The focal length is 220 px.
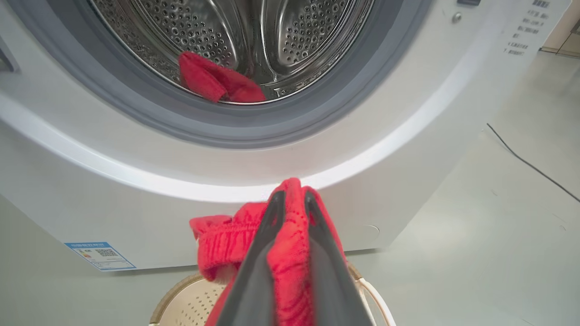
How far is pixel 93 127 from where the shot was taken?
0.660ft

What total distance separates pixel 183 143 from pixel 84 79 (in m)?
0.092

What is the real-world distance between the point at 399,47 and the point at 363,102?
0.053 m

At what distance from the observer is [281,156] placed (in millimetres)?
252

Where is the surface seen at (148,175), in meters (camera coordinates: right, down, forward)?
(-0.158, 0.003, 0.242)

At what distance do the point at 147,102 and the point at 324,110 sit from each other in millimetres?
165

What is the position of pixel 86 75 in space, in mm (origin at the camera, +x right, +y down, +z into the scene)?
(-166, -80, 171)

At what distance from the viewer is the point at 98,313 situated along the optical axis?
318 mm

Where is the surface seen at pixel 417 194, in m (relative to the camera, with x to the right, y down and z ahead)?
(0.177, 0.030, 0.308)

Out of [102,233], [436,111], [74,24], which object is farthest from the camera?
[102,233]

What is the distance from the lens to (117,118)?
7.85 inches

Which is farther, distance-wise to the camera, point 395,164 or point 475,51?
point 395,164

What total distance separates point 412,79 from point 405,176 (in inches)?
4.76

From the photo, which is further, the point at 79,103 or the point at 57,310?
the point at 57,310

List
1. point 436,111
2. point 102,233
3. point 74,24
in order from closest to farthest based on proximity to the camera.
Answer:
point 74,24
point 436,111
point 102,233

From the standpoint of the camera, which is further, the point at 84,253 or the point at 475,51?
the point at 84,253

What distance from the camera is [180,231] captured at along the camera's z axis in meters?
0.311

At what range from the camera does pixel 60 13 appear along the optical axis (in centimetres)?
14.8

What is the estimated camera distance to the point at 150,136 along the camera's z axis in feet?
0.711

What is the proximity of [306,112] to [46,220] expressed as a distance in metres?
0.362

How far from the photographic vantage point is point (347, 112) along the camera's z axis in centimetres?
22.0

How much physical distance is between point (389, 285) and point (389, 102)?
17.39 inches

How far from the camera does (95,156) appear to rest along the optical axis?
215 mm
